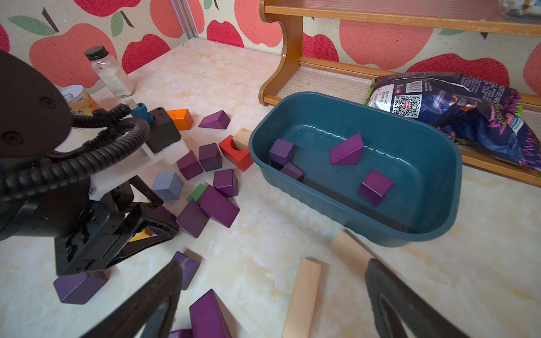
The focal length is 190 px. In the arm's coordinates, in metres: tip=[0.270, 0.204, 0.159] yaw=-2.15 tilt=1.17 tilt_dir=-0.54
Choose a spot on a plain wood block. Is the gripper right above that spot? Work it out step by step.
Plain wood block: pixel (297, 324)
Spot straight below the gripper: (285, 306)
Gap right in the picture ≈ 0.012 m
Gap up in the picture ≈ -0.015 m
Picture right, in the arm's axes = (cos(yaw), sin(yaw)) = (cos(-2.15), sin(-2.15)) = (-0.547, -0.837)
Picture up, in the arm's axes = (-sin(yaw), cos(yaw)) = (0.837, -0.547)
Move = gap right × picture right + gap up × picture up = 0.012 × (-0.547, -0.837) + (-0.015) × (0.837, -0.547) = (-0.019, -0.002) m
Target = tip + move = (0.270, 0.204) + (-0.019, -0.002) = (0.251, 0.202) m
Length of the move = √((-0.019)² + (-0.002)²) = 0.019 m
Lined up (within 0.02 m)? 0.019 < 0.02, so yes
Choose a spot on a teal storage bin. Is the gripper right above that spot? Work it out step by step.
Teal storage bin: pixel (408, 150)
Spot straight below the gripper: (285, 306)
Gap right in the picture ≈ 0.190 m
Gap up in the picture ≈ 0.172 m
Picture right, in the arm's axes = (cos(yaw), sin(yaw)) = (cos(-2.15), sin(-2.15)) = (-0.547, -0.837)
Picture up, in the arm's axes = (-sin(yaw), cos(yaw)) = (0.837, -0.547)
Move = gap right × picture right + gap up × picture up = 0.190 × (-0.547, -0.837) + 0.172 × (0.837, -0.547) = (0.040, -0.253) m
Target = tip + move = (0.270, 0.204) + (0.040, -0.253) = (0.310, -0.049) m
Length of the move = √(0.040² + (-0.253)²) = 0.256 m
Lined up (within 0.02 m)? 0.256 ≥ 0.02, so no
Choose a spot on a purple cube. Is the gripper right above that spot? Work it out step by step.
Purple cube: pixel (376, 184)
Spot straight below the gripper: (285, 306)
Gap right in the picture ≈ 0.123 m
Gap up in the picture ≈ 0.117 m
Picture right, in the arm's axes = (cos(yaw), sin(yaw)) = (cos(-2.15), sin(-2.15)) = (-0.547, -0.837)
Picture up, in the arm's axes = (-sin(yaw), cos(yaw)) = (0.837, -0.547)
Move = gap right × picture right + gap up × picture up = 0.123 × (-0.547, -0.837) + 0.117 × (0.837, -0.547) = (0.031, -0.167) m
Target = tip + move = (0.270, 0.204) + (0.031, -0.167) = (0.301, 0.037) m
Length of the move = √(0.031² + (-0.167)²) = 0.170 m
Lined up (within 0.02 m)? 0.170 ≥ 0.02, so no
